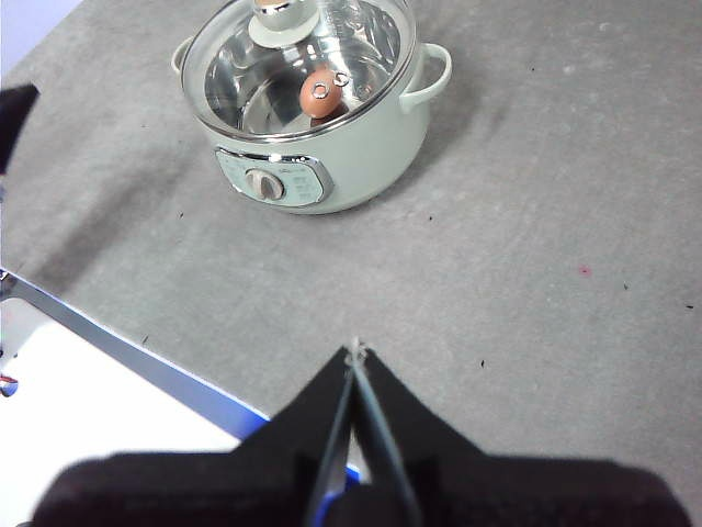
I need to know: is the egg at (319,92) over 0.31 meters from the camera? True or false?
true

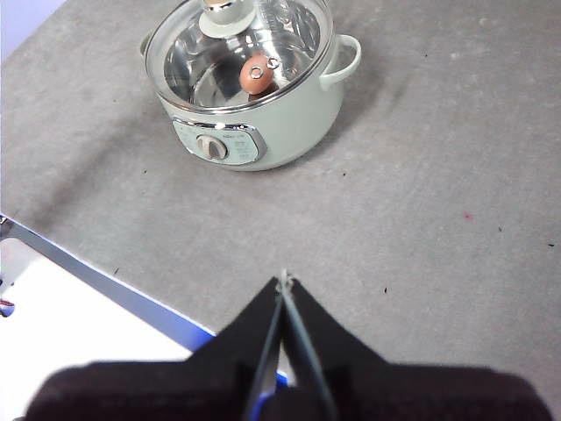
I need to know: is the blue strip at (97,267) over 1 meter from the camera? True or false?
false

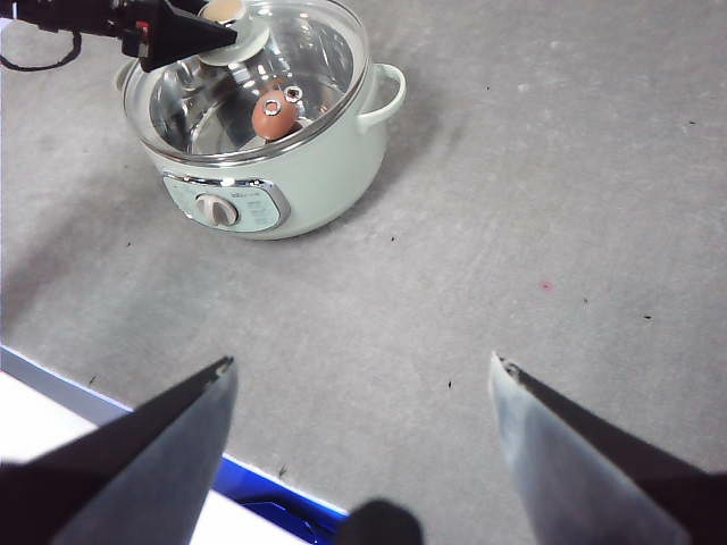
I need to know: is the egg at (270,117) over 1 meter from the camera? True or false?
false

